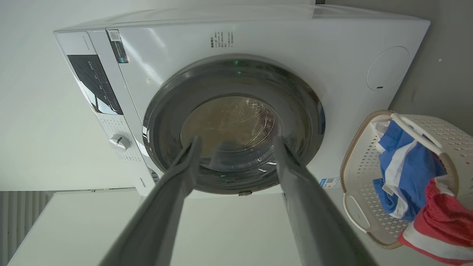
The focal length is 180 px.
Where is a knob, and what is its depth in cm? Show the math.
Position in the image: (119, 141)
Opposite edges: (112, 136), (126, 149)
Size in the image = √((126 − 112)² + (149 − 136)²) = 19 px
Actual size ≈ 5.2 cm
Depth = focal length × actual size / size in the image = 180 × 5.2 / 19 = 49.3 cm
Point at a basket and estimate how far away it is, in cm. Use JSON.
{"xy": [357, 163], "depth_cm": 54.3}
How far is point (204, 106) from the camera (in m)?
0.475
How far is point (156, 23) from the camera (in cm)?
35.2
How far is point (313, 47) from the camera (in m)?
0.392
